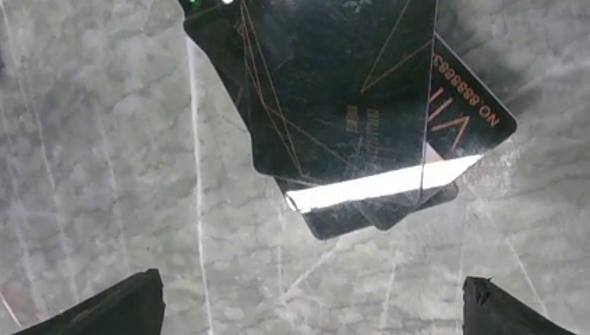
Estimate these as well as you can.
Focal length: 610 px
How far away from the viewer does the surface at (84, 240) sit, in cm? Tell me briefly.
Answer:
The surface at (84, 240) sits 26.7 centimetres from the camera.
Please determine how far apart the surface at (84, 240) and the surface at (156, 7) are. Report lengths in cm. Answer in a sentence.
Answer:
The straight-line distance between the surface at (84, 240) and the surface at (156, 7) is 11.9 centimetres.
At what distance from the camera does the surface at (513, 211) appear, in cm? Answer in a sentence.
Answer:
The camera is separated from the surface at (513, 211) by 16.7 centimetres.
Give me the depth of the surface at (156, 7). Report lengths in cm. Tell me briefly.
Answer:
The depth at the surface at (156, 7) is 19.4 centimetres.
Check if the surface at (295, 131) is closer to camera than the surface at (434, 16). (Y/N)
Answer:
N
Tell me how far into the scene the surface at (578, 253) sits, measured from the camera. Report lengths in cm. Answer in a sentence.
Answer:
The camera sees the surface at (578, 253) at a depth of 16.4 centimetres.
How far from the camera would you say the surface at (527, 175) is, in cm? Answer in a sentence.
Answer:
The z-distance from the camera to the surface at (527, 175) is 16.1 centimetres.
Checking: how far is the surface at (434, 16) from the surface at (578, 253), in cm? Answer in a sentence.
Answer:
The direct distance between the surface at (434, 16) and the surface at (578, 253) works out to 7.8 centimetres.
